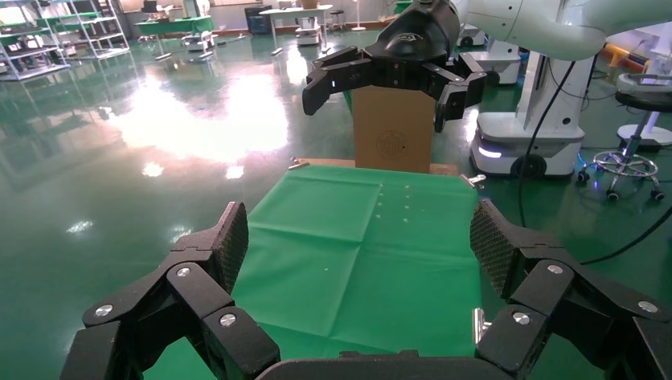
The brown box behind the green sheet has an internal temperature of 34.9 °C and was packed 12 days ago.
(1) The spot at pixel <274, 272> — depth in m? Number only.
Solution: 0.74
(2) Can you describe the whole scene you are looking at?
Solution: I see a large indoor workspace with a shiny green floor, and a creased green sheet covers the surface in front of my black gripper. Beyond it are a brown box and another black gripper on a white robot arm. Shelves and tables stand in the background, and there is a stool on the right.
(3) Estimate the camera's range to the spot at pixel <190, 108>. Report lengths in m. Number only.
Solution: 3.50
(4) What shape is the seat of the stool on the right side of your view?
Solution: The stool's seat is round.
(5) What depth would a depth sensor at the camera report for the spot at pixel <395, 113> in m? Number only.
Solution: 1.56
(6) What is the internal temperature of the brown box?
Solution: The internal temperature of the brown box is 34.9 °C.
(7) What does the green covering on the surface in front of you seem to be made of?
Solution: It seems to be made of fabric, with visible fold creases.
(8) Which sits closer to the camera, the cardboard box at <392, 146> or the spot at pixel <153, 30>, in this frame?
Solution: cardboard box at <392, 146>
